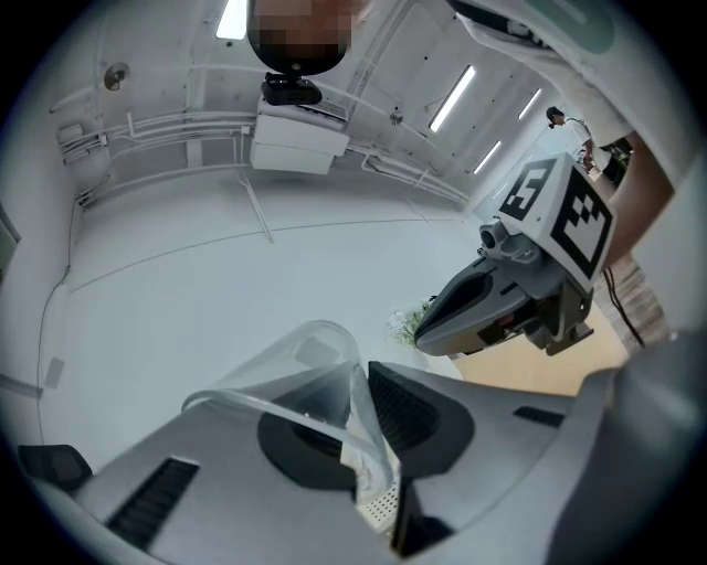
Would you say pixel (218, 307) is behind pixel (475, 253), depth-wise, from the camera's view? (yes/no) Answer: No.
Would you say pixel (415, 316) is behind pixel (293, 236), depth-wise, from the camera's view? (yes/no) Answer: No.
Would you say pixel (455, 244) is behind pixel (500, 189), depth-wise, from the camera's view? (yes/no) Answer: No.
